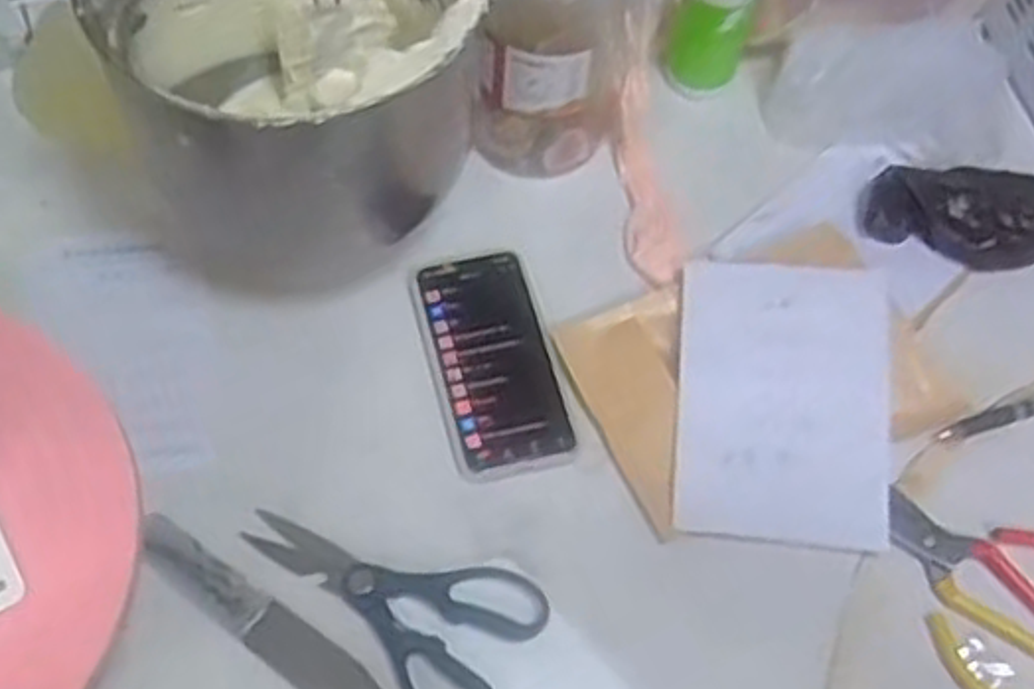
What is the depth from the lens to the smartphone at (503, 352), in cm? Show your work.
Opposite edges: (461, 258), (521, 472)
Real size parallel to the image plane ≈ 14.4 cm
Size in pixels = √((521 − 461)² + (472 − 258)²) = 222 px
Focal length ≈ 1140 px
Distance from the camera = focal length × real size / size in pixels = 1140 × 14.4 / 222 = 73.9 cm
